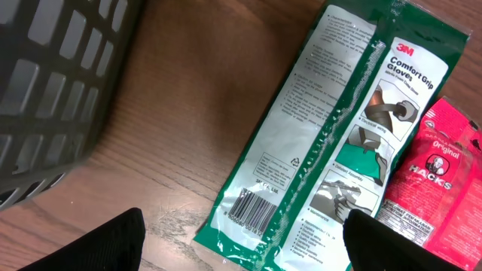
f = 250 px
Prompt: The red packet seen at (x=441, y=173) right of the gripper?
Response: yes

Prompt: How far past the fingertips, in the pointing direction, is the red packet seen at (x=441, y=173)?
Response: 105 mm

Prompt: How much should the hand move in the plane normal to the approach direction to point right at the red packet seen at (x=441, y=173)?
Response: right: 175 mm, then down: 50 mm

